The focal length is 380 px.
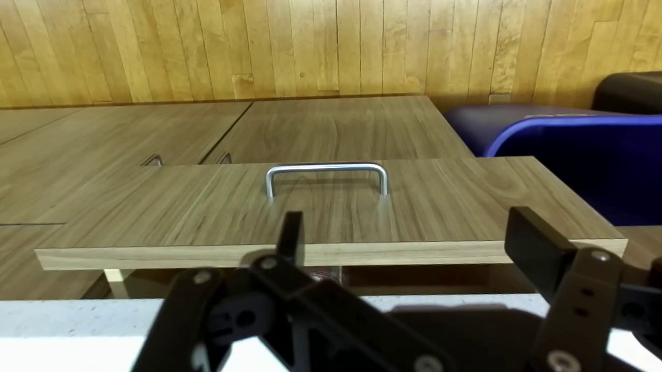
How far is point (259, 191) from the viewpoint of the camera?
347 mm

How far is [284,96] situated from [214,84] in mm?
193

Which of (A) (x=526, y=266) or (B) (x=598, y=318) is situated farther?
(A) (x=526, y=266)

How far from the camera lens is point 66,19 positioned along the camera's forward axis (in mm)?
1014

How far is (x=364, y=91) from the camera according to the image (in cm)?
98.2

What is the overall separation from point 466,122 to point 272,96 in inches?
20.09

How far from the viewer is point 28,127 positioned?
31.89 inches

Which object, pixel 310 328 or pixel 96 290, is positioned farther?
pixel 96 290

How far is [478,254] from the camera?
0.883ft

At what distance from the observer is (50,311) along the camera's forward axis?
267mm

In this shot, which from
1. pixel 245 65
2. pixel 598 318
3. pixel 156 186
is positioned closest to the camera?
pixel 598 318

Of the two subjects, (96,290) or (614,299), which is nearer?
(614,299)

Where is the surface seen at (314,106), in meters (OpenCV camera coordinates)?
(-0.044, -0.184, 0.871)

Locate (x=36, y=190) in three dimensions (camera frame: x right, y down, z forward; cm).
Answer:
(-39.9, 0.6, 51.0)

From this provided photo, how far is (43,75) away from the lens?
3.522 ft

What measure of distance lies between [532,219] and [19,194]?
60.7cm

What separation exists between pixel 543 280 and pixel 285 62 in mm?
926

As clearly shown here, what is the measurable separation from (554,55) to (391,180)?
2.683ft

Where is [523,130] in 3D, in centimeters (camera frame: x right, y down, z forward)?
(28.3, -8.2, 56.6)

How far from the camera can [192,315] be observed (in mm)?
93

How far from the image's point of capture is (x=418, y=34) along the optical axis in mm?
921

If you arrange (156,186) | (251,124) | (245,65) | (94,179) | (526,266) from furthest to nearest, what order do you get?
(245,65) > (251,124) > (94,179) > (156,186) > (526,266)

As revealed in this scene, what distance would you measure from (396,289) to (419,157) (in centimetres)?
29.3
